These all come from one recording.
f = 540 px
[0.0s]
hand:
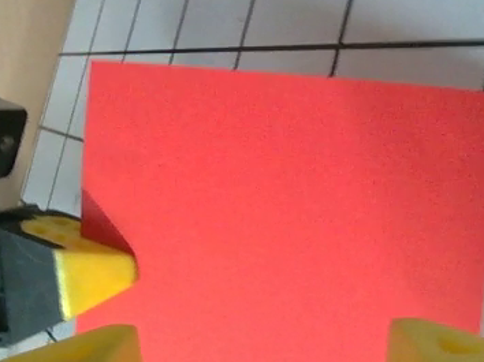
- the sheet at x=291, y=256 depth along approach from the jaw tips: 128 mm
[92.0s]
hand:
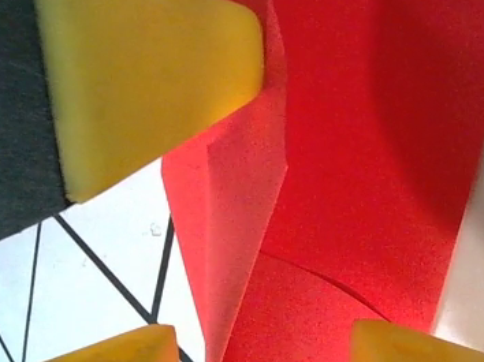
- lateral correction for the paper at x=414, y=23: Right
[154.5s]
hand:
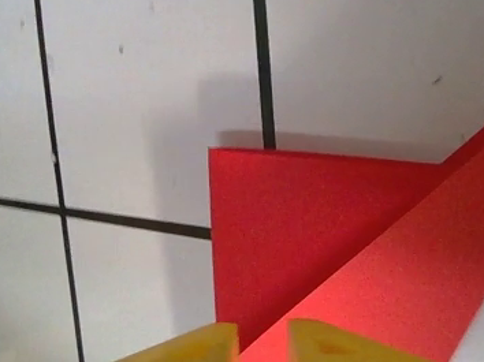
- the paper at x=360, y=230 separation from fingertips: 39 mm
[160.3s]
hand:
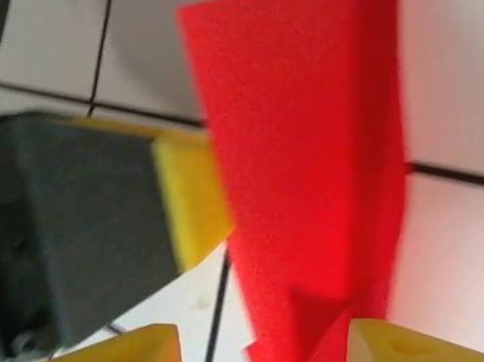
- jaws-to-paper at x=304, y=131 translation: 13 mm to the right, 11 mm up and 67 mm forward
